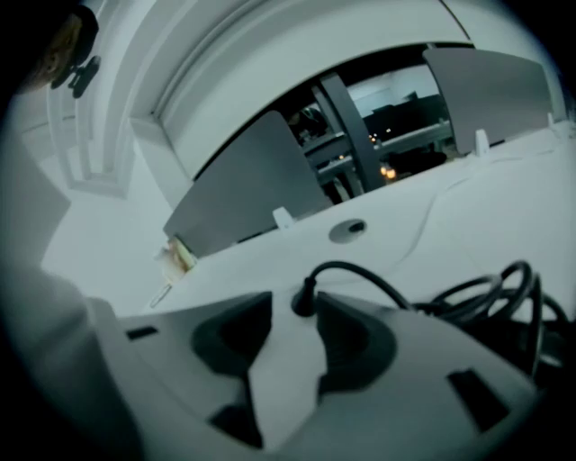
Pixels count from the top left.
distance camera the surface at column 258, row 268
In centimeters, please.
25.7
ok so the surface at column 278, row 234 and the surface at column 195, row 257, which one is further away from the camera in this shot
surface at column 195, row 257
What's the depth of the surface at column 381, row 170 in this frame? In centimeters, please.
47.2
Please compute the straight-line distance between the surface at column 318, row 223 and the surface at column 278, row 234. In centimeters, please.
11.3
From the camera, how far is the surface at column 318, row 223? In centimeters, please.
29.1
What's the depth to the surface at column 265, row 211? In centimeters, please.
35.3
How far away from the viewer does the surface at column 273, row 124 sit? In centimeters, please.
23.6
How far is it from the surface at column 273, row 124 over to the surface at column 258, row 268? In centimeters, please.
29.3
